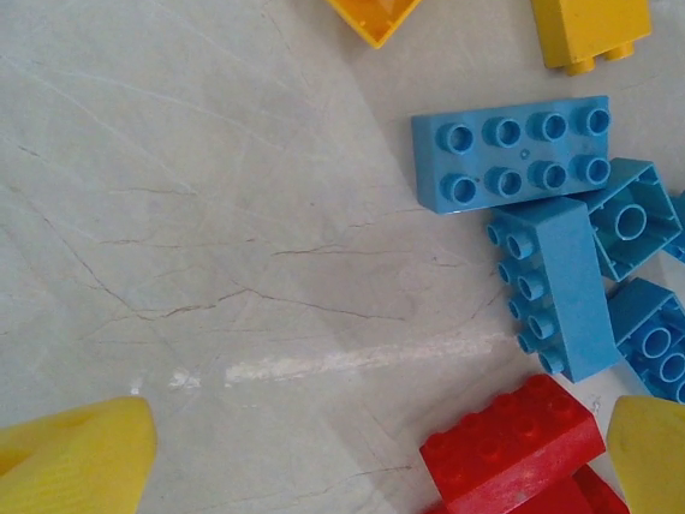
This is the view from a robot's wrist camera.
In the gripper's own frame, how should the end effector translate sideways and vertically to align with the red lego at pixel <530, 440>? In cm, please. Right 6 cm and down 7 cm.
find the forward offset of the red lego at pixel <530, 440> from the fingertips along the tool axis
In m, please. About 0.06 m.
